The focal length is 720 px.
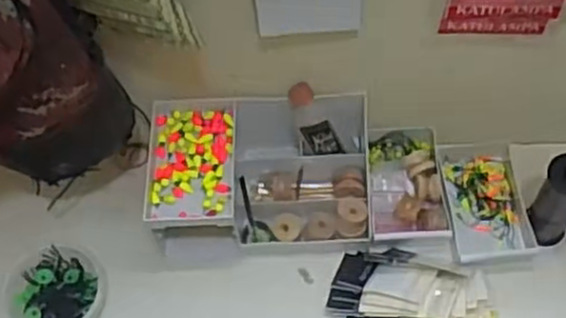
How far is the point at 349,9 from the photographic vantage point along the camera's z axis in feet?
2.169

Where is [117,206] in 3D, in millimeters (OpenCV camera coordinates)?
(-189, 54, 830)

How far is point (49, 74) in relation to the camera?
611mm

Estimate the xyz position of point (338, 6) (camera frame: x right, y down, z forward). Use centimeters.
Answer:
(5.1, -14.0, 65.9)

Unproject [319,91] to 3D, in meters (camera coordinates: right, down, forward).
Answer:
(0.039, -0.071, 0.763)

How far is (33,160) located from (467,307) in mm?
444

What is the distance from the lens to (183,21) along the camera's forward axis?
0.610 m

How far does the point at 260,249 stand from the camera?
0.794 m

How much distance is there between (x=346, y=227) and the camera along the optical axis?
0.765 m

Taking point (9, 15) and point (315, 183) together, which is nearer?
point (9, 15)

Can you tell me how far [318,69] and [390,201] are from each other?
6.53 inches

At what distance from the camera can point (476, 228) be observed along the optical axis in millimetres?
790

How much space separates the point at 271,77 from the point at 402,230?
8.63 inches

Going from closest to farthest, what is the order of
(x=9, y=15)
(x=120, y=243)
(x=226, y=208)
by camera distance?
(x=9, y=15) → (x=226, y=208) → (x=120, y=243)

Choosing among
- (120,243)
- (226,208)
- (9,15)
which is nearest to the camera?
(9,15)

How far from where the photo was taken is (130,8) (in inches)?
23.24

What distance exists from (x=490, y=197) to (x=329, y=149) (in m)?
0.191

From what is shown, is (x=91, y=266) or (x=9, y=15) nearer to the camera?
(x=9, y=15)

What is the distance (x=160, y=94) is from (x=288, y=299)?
253mm

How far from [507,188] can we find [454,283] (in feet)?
0.494

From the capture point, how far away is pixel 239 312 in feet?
2.517

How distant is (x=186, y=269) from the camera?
793mm
